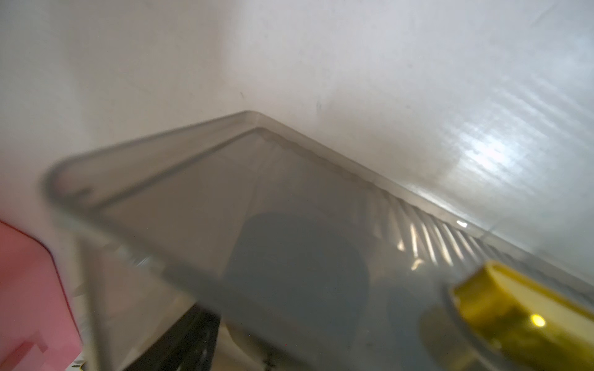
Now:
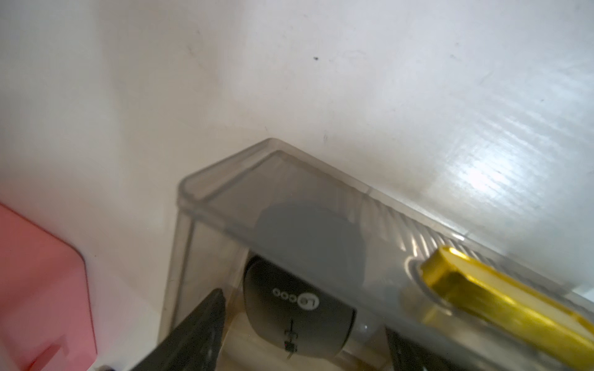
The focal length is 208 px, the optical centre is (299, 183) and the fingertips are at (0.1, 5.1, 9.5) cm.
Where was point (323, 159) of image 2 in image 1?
[317, 137]
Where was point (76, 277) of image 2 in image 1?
[43, 271]
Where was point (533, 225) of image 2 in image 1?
[578, 216]
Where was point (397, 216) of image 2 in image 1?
[411, 210]
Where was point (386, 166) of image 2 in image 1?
[394, 146]
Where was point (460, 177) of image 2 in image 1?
[483, 163]
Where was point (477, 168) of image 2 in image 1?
[502, 154]
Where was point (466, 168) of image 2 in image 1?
[489, 152]
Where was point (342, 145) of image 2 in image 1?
[340, 118]
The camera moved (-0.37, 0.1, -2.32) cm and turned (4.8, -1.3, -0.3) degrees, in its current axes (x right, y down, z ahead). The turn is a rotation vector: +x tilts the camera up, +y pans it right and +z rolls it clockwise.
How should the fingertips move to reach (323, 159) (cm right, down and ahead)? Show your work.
In image 1: (317, 137)
Lens distortion: small
Corrected for the turn = (317, 137) rotated by (-4.8, 1.3, 0.3) degrees = (322, 155)
Disparity in y = 155 − 159 = -4 px, too small to triangulate
Estimated depth ≈ 11.3 cm
Right of the camera = (x − centre x) × depth / focal length = (323 − 299) × 11.3 / 208 = 1.3 cm
Down from the camera = (y − centre y) × depth / focal length = (159 − 183) × 11.3 / 208 = -1.3 cm
Offset = (right, down, depth) − fingertips = (1.3, -1.3, 11.3) − (0.1, 5.1, 9.5) = (1.2, -6.4, 1.8) cm
Would the fingertips close on that exact spot? no
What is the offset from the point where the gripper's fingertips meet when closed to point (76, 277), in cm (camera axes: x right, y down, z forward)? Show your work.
In image 1: (43, 271)
Lens distortion: small
Corrected for the turn = (43, 271) rotated by (-4.8, 1.3, 0.3) degrees = (44, 288)
Disparity in x = 44 − 76 = -32 px
Pixels from centre = 44 − 299 = -255 px
Depth = (focal length × move right − pixels from centre × move ahead) / disparity = (208 × (-0.37) − (-255) × (-2.32)) / (-32) = (-76.96 − 591.6) / (-32) = -668.56 / (-32) = 20.9 cm
Right of the camera ≈ -22.5 cm
Down from the camera ≈ 8.9 cm
Offset = (right, down, depth) − fingertips = (-22.5, 8.9, 20.9) − (0.1, 5.1, 9.5) = (-22.6, 3.8, 11.4) cm
Would the fingertips close on that exact spot? no
